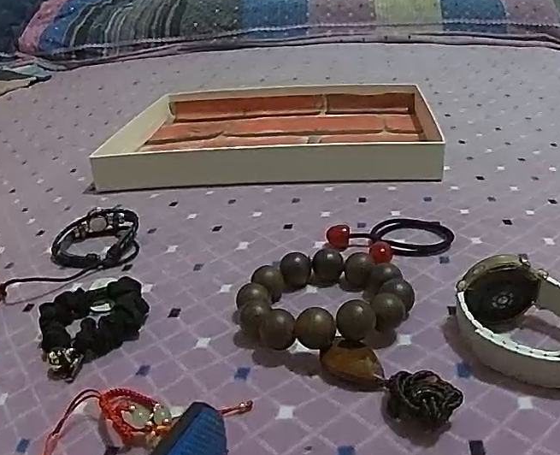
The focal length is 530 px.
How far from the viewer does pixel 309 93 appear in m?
0.665

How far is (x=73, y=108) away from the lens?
2.786 feet

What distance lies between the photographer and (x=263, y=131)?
1.998 ft

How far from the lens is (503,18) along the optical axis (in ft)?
3.835

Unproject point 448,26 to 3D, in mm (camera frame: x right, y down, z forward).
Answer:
(384, -496, 1181)

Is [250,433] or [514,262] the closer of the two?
[250,433]

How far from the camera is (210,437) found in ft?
0.364

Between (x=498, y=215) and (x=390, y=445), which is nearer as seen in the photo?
(x=390, y=445)

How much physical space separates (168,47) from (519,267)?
120.1 centimetres

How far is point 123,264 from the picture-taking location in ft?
1.185

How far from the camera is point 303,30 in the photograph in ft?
4.009

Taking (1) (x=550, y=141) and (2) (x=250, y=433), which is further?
(1) (x=550, y=141)

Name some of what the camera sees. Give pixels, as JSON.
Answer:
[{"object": "bead bracelet", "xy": [325, 300]}]

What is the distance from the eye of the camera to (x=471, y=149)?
0.520 metres

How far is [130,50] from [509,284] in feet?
4.117

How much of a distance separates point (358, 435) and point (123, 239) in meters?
0.231

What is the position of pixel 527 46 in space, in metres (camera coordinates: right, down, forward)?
(0.583, -0.461, 1.152)

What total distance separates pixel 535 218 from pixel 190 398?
0.932ft
